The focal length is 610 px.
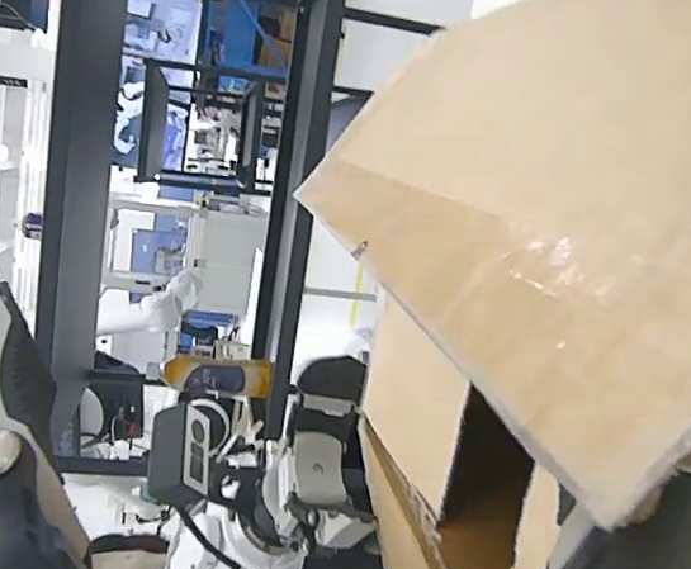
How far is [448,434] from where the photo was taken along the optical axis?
27.9cm

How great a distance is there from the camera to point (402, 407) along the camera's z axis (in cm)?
33.6

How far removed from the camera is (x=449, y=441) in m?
0.28

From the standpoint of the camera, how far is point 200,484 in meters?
0.43

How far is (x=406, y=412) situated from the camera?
328mm

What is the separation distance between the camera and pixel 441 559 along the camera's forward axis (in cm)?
27.0

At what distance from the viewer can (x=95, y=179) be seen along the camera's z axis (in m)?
0.96

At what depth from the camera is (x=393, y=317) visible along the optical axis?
1.174 feet
